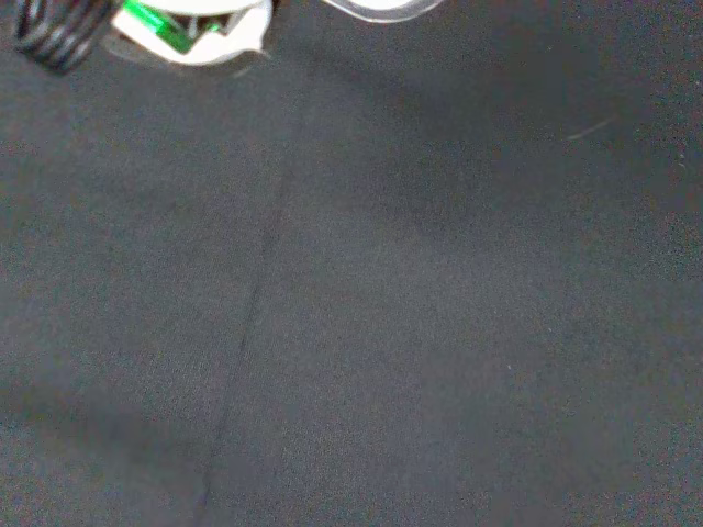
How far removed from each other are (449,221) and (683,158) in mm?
134

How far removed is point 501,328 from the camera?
9.62 inches

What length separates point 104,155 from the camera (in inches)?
9.14

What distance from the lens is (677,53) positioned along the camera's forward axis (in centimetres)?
35.5

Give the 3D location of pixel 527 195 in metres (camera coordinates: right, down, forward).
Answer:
(0.072, -0.028, 0.278)

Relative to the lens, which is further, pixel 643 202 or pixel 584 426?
pixel 643 202

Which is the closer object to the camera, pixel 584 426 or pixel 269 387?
pixel 269 387

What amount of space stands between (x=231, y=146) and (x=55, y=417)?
11.2 centimetres

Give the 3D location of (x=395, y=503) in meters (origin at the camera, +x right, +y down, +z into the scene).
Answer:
(0.013, 0.073, 0.204)

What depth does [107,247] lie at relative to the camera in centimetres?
21.7

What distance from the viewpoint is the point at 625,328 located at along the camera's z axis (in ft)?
0.853

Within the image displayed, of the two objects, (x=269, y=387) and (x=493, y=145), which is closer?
(x=269, y=387)

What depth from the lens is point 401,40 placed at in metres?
0.301

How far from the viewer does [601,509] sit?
0.729ft

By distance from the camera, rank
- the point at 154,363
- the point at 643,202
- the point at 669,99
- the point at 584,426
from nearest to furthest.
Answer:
the point at 154,363 < the point at 584,426 < the point at 643,202 < the point at 669,99

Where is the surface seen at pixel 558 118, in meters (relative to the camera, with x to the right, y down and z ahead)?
(0.092, -0.067, 0.306)

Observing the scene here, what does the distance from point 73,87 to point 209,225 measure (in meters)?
0.072

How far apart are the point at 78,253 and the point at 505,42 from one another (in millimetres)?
217

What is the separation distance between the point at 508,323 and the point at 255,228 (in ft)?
0.321

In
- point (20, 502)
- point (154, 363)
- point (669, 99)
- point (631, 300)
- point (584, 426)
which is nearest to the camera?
point (20, 502)

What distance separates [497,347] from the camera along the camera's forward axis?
0.788ft

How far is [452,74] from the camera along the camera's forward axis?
0.985 feet

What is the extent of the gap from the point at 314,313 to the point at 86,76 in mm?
121
